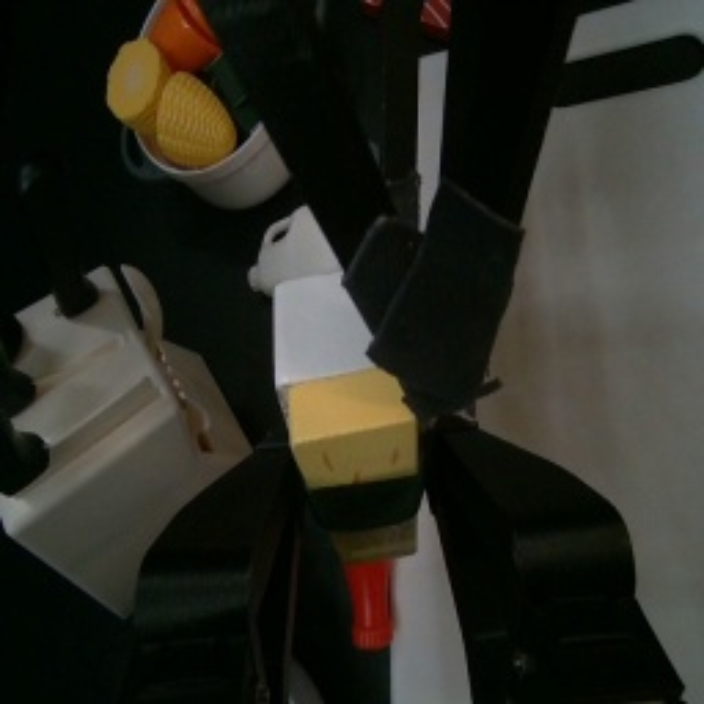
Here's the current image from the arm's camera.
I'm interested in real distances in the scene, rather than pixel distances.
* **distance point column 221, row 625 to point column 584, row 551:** 6.1 cm
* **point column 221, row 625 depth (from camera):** 7.0 cm
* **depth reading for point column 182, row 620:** 6.9 cm
